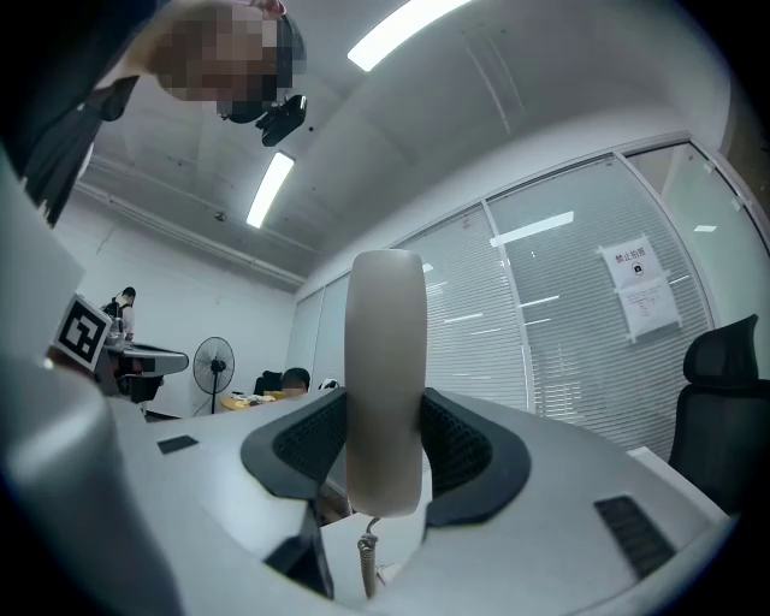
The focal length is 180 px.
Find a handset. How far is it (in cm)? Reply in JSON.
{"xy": [386, 386], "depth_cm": 8.8}
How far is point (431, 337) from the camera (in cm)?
113.2
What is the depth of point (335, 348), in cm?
183.7
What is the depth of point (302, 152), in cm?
174.3
